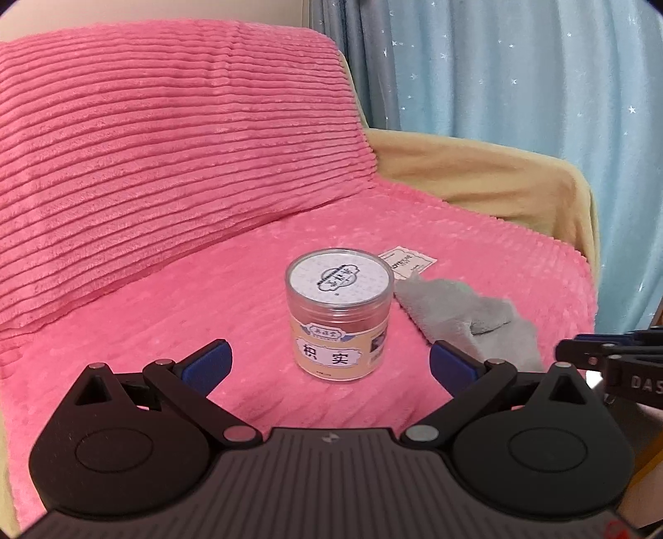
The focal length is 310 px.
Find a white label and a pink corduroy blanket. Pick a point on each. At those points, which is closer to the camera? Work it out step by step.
White label: pixel (325, 356), depth: about 24.5 cm
Pink corduroy blanket: pixel (171, 161), depth: about 40.2 cm
Comparison: 24.5 < 40.2
Closer to the camera: white label
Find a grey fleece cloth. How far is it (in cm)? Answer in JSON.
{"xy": [487, 328], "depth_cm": 27.4}
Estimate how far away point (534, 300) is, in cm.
34.3
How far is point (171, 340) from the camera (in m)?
0.30
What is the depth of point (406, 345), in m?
0.29
